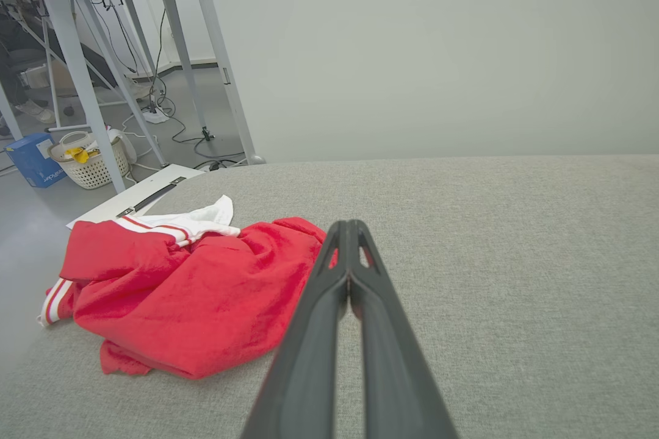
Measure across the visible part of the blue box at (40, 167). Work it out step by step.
Actual size: about 19.4 cm
Edge pixels: (25, 137), (49, 185)
Size in pixels = sqrt((49 - 25)^2 + (185 - 137)^2) = 54 px
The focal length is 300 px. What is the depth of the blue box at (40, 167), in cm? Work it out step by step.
Depth = focal length * actual size / size in pixels = 300 * 19.4 / 54 = 107.8 cm
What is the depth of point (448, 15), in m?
0.48
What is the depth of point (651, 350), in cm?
18.7
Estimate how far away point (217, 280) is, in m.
0.21
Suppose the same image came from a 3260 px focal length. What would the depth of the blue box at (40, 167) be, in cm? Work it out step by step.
Depth = focal length * actual size / size in pixels = 3260 * 19.4 / 54 = 1171.2 cm
